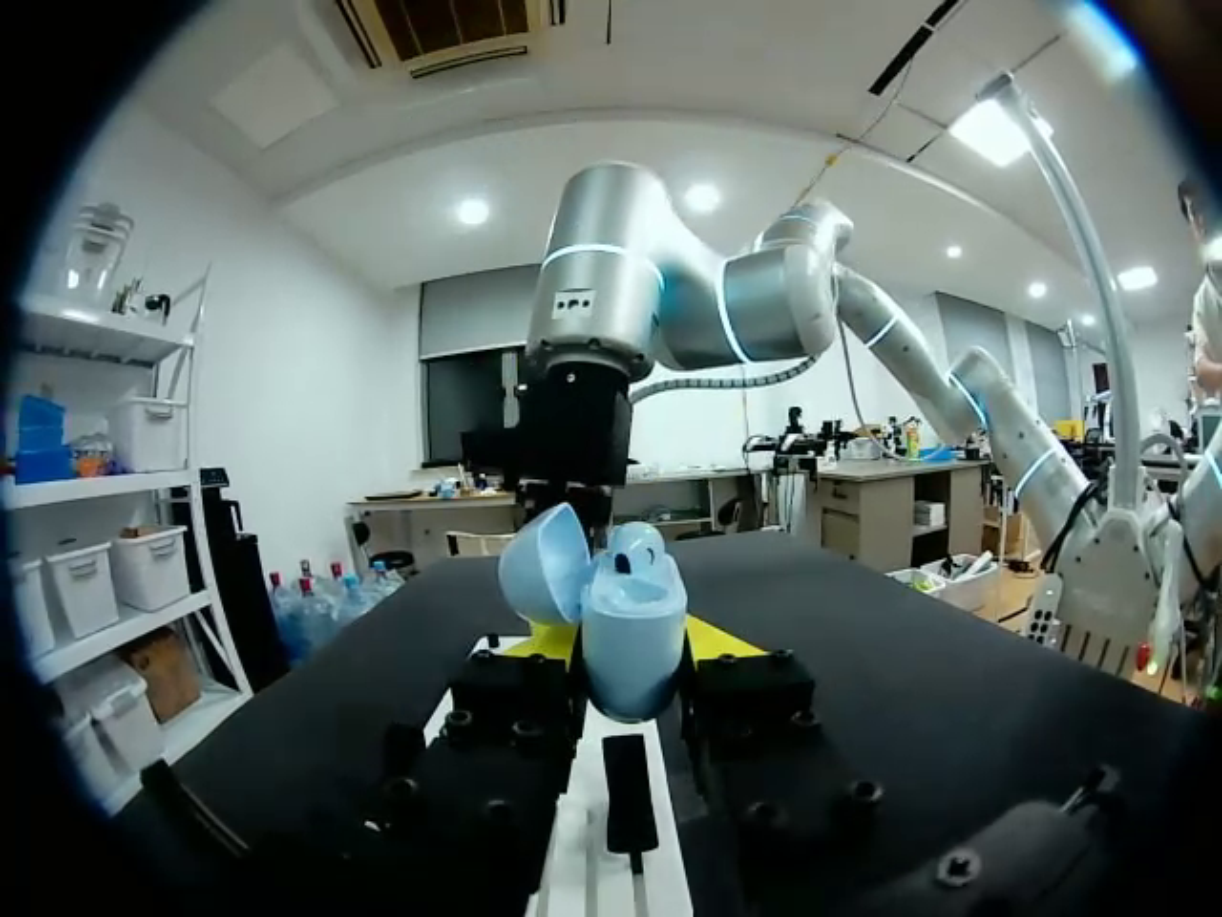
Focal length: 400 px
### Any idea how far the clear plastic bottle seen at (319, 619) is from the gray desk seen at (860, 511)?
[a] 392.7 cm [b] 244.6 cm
b

